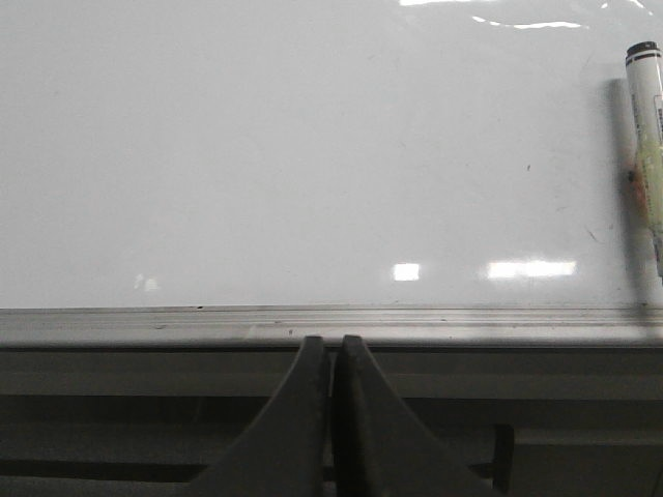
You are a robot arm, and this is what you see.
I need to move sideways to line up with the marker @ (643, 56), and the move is 16.0 cm right.
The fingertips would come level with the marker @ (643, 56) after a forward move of 17.4 cm.
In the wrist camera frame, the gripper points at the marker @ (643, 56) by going up.
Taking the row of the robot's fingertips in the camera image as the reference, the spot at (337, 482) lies below it.
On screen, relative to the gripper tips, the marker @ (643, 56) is higher.
